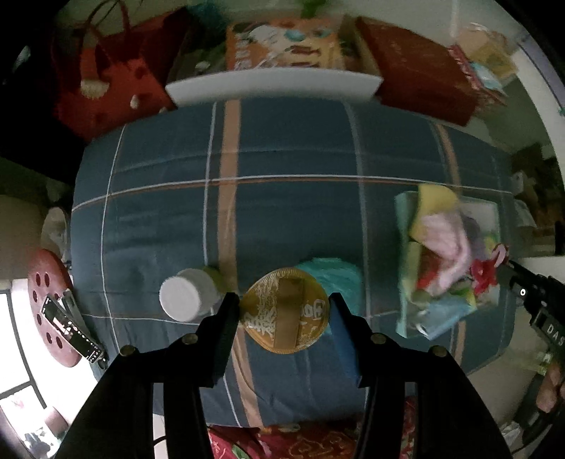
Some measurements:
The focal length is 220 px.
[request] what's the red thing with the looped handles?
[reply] a red bag
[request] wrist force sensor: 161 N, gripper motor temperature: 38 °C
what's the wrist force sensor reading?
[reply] the wrist force sensor reads 161 N.
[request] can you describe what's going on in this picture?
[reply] a dark gripper is holding a round gold item above a dark blue surface with crossing stripes. a white cylinder, something teal and a bin full of colourful bits sit on the surface. there's more clutter around the edges, including a red bag.
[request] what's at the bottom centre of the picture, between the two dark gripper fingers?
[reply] it's a round, shiny gold disc with a brownish band across it.
[request] how far away is the flat gold disc at x=284, y=314 from the camera in this shot
Round it.
[reply] About 0.11 metres
[request] Judging by depth only, is the point at x=186, y=298 nearer to the viewer than the point at x=283, y=148?
[reply] Yes
[request] Need depth of the point at x=317, y=319 from the camera. Round it.
[reply] About 0.11 metres
